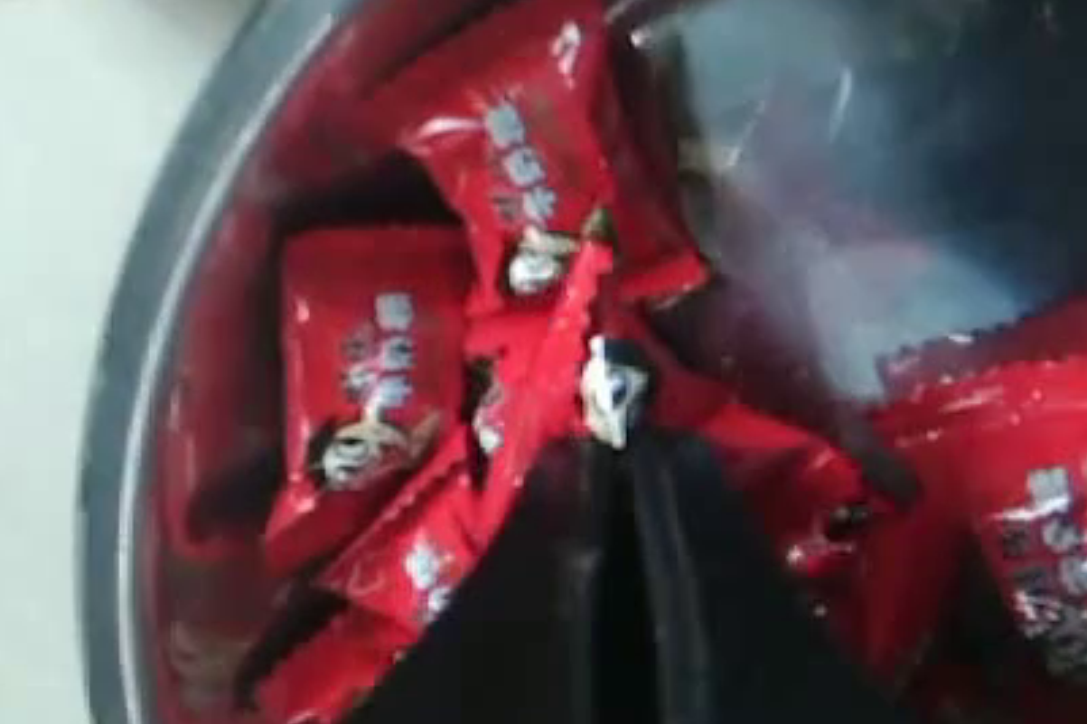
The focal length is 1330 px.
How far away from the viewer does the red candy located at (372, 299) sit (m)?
0.154 metres

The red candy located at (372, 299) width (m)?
0.020 metres

